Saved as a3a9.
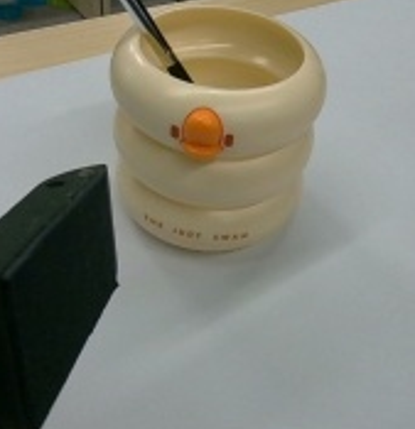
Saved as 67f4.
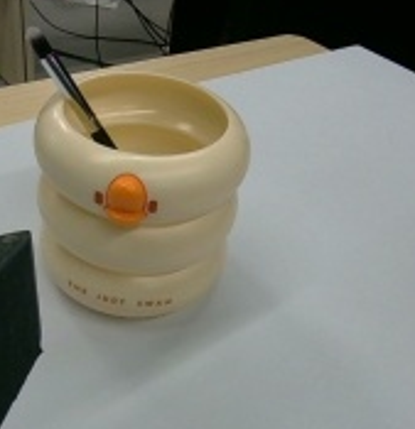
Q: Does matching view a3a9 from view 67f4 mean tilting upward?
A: no
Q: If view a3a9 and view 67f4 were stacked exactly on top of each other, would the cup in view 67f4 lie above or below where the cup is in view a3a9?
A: below
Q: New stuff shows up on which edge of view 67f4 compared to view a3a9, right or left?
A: right
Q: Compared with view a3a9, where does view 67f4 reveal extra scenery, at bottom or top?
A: top
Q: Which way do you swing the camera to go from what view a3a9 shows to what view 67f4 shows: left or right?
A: right
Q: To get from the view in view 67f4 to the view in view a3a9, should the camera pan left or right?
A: left
